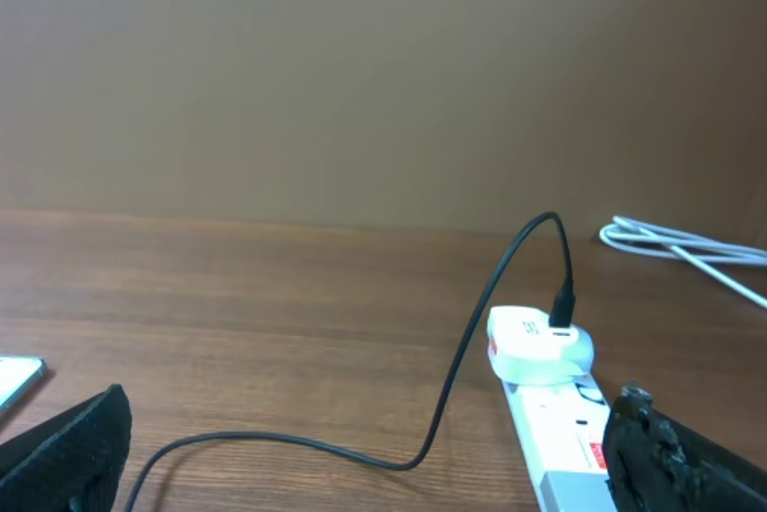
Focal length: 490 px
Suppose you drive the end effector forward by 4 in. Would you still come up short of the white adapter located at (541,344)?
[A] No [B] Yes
[B]
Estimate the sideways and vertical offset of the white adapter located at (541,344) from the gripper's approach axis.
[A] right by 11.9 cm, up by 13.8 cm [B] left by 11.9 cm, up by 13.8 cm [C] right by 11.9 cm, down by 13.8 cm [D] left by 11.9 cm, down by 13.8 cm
[C]
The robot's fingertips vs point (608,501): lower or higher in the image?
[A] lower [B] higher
[B]
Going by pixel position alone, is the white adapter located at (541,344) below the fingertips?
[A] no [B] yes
[A]
